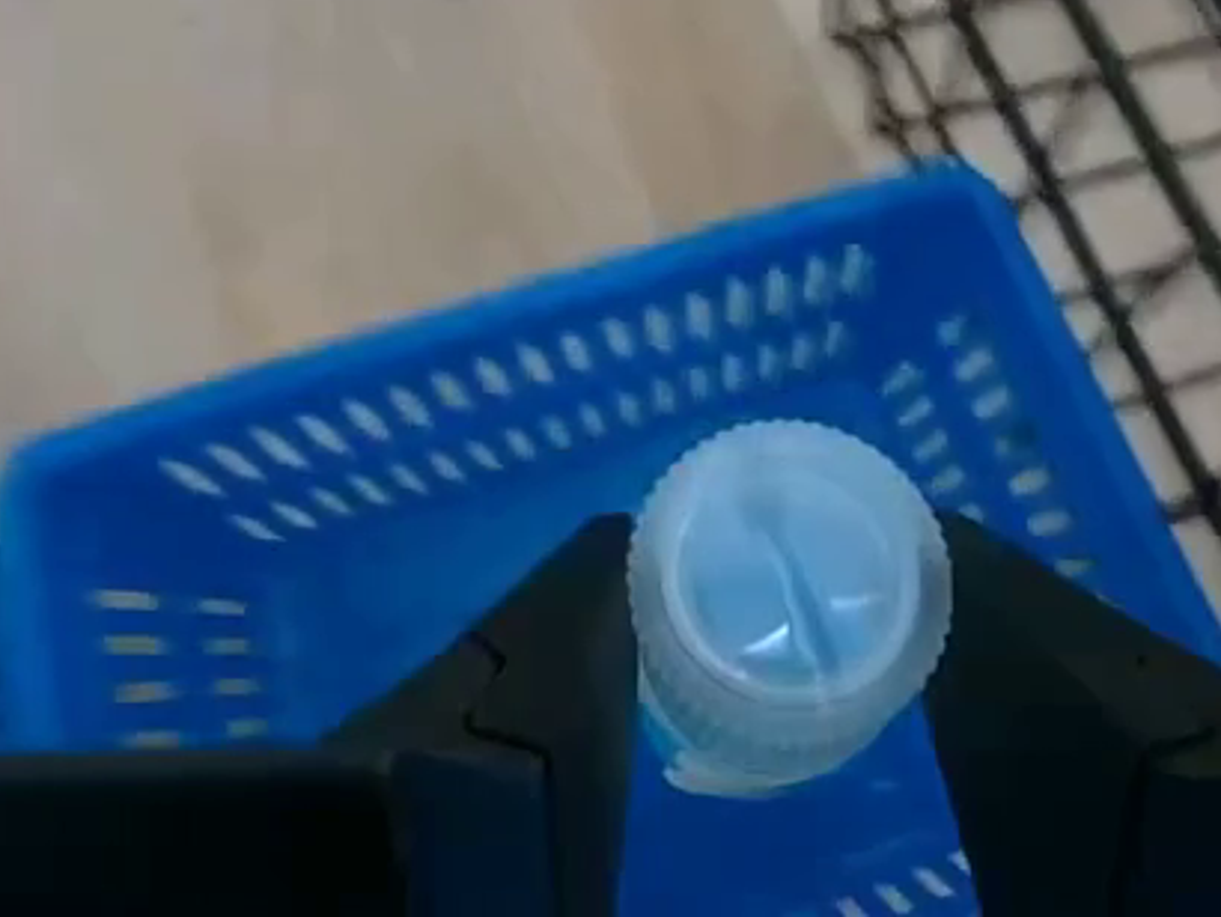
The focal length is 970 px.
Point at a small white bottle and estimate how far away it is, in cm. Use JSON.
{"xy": [787, 564], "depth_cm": 8.5}
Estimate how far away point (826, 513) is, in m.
0.09
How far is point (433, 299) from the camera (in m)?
0.20
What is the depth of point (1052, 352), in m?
0.14
